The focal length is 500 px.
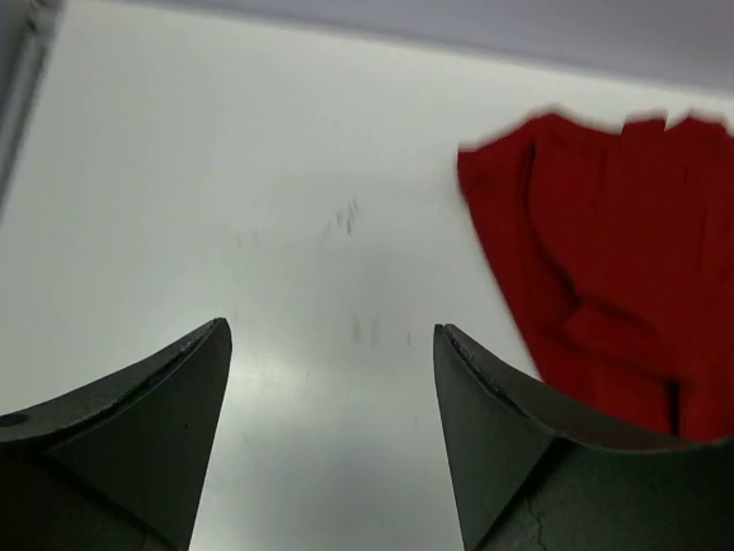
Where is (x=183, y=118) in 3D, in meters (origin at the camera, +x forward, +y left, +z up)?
(0.393, 0.148, 0.126)

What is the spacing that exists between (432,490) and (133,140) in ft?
1.127

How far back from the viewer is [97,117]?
38.3 centimetres

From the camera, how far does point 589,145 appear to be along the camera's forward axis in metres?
0.437

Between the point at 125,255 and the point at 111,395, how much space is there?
11.88 inches

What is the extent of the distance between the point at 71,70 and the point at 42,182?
10.2cm

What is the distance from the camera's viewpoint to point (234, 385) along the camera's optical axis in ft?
1.120

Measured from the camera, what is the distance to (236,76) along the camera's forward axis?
41.1 cm

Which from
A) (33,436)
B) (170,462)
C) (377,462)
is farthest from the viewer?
(377,462)

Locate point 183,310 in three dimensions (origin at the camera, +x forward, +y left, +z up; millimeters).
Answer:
(350, 131, -25)

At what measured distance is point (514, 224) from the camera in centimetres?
40.0

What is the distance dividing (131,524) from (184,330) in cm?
27.8

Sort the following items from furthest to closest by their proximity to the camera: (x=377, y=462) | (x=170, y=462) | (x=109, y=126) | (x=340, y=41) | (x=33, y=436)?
(x=340, y=41) → (x=109, y=126) → (x=377, y=462) → (x=170, y=462) → (x=33, y=436)

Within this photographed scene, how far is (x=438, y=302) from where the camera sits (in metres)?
0.381

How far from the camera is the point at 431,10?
1.319 feet

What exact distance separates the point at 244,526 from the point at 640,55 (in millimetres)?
489

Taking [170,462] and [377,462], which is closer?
[170,462]

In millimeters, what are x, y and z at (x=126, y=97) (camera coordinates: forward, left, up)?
(391, 194, 144)

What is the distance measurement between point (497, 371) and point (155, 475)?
0.070 metres

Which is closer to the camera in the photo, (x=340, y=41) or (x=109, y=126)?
(x=109, y=126)

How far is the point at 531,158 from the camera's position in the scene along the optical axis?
426 millimetres

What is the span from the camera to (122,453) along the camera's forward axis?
3.10 inches

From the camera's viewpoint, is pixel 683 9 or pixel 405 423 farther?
pixel 683 9
